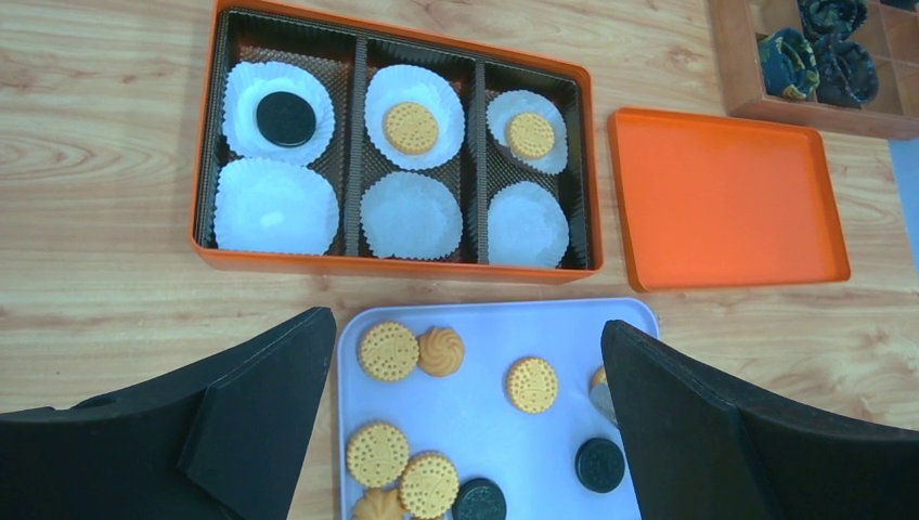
In this shot, the vertical image direction of the round black cookie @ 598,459 with respect to the orange box @ 262,31 is down.
In image coordinates, the orange box @ 262,31 lies on the following side of the gripper: left.
Direction to move the gripper sideways, away from the round black cookie: left.
